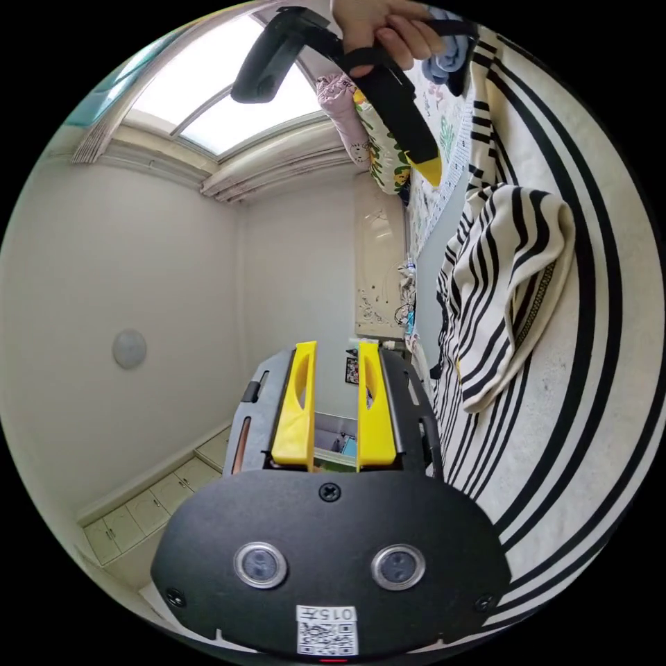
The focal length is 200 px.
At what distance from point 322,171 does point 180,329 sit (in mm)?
3222

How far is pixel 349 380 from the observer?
3.196 meters

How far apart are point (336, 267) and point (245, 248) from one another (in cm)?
198.9

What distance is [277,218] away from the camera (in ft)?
9.922

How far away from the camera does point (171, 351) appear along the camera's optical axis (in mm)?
2352

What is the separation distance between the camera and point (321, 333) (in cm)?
320.5

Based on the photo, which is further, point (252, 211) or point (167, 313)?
point (252, 211)

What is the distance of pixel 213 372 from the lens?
3.121 metres

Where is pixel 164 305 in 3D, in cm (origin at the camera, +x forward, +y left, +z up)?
(218.2, 251.2, 50.3)

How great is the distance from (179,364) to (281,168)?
329.9 centimetres

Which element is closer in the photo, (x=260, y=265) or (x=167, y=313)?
(x=167, y=313)

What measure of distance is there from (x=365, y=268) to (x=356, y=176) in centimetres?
155.8

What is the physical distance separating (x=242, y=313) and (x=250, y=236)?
5.080 feet

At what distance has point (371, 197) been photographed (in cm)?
243.7

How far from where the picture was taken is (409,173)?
1329 mm

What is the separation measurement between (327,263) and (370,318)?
3.577 feet

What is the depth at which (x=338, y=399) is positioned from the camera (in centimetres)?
337.8

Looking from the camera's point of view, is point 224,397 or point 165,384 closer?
point 165,384

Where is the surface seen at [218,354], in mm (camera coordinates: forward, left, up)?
(3200, 2153, -263)

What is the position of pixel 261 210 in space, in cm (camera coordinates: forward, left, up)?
(309.5, 140.4, 247.1)

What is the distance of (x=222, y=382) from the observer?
10.881 feet
